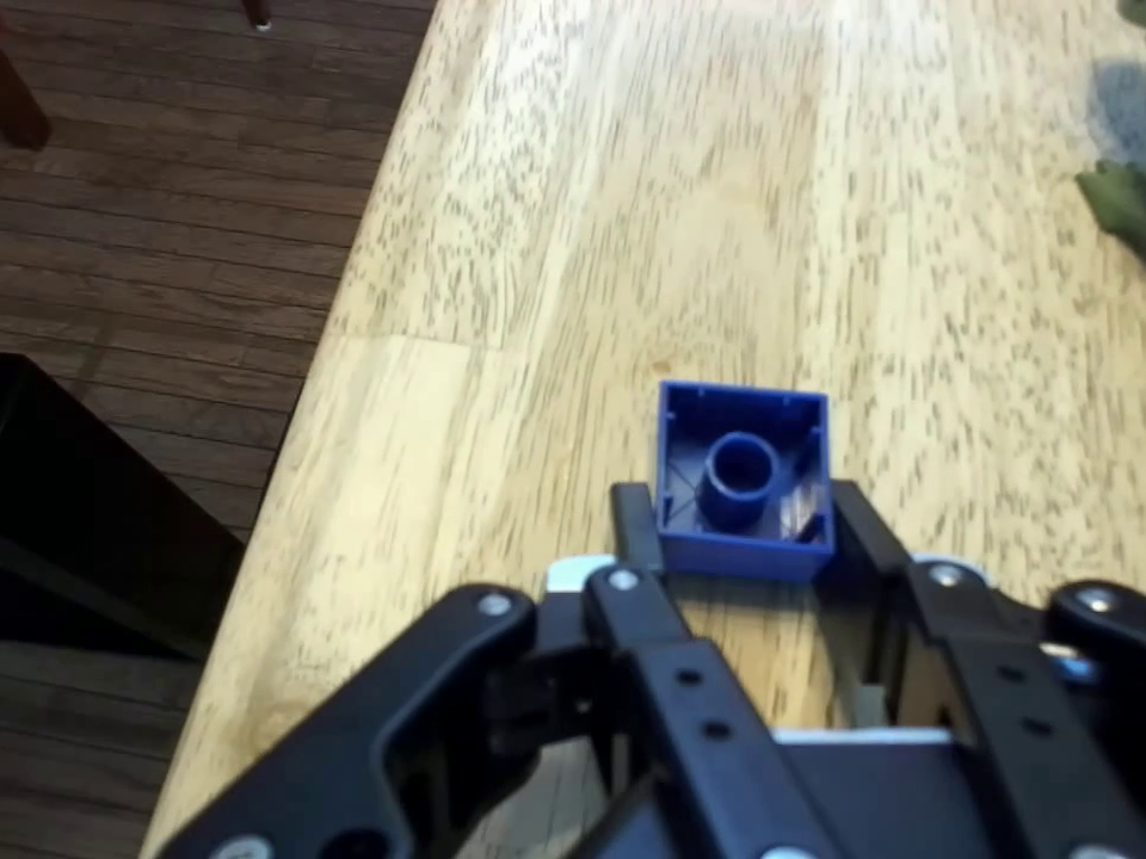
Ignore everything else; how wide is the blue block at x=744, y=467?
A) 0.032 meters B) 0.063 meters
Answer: A
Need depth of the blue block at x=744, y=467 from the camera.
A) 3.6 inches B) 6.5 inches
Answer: B
